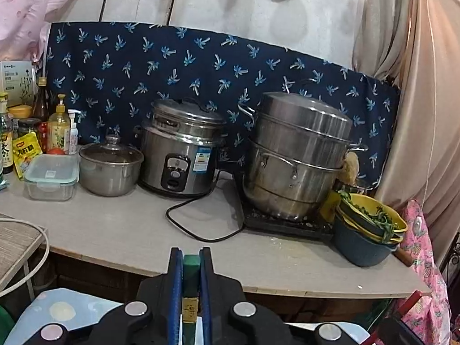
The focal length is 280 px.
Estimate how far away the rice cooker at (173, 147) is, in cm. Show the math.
Real size ≈ 22.6 cm
Opposite edges: (141, 145), (219, 150)
Size in the image = √((219 − 141)² + (150 − 145)²) = 78 px
Depth = focal length × real size / size in the image = 280 × 22.6 / 78 = 81.1 cm
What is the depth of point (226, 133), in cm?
99.4
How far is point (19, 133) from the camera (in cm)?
73.8
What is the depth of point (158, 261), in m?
0.540
